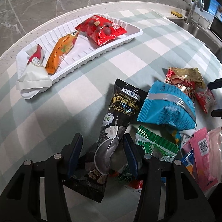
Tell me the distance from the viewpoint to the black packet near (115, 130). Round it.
Estimated at 0.11 meters.
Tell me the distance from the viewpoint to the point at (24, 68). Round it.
Estimated at 0.17 meters.
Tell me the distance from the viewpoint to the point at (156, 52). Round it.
Estimated at 0.20 meters.
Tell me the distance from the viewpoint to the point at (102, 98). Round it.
Estimated at 0.15 meters.
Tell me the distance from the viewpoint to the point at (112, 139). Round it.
Estimated at 0.10 meters.
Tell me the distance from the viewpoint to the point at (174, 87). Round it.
Estimated at 0.10 meters.
